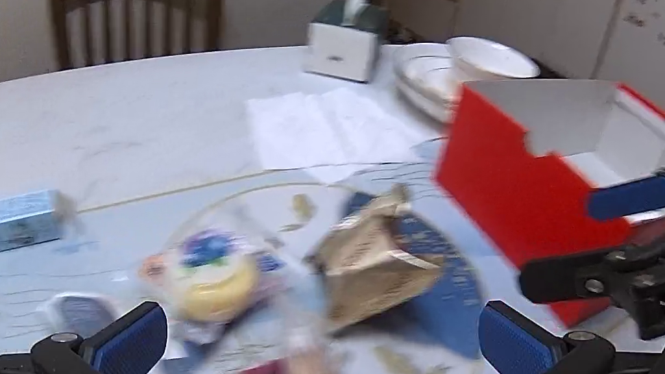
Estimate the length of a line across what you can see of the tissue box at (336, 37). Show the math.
Real size ≈ 9.4 cm
Edge pixels: (308, 32), (379, 46)
Apparent size = √((379 − 308)² + (46 − 32)²) = 72 px
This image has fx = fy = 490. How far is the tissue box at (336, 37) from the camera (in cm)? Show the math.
Depth = focal length × real size / apparent size = 490 × 9.4 / 72 = 64.0 cm
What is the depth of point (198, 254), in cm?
29.5
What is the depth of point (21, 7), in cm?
97.7
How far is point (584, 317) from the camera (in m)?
0.336
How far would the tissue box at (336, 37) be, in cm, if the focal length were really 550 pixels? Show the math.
Depth = focal length × real size / apparent size = 550 × 9.4 / 72 = 71.8 cm
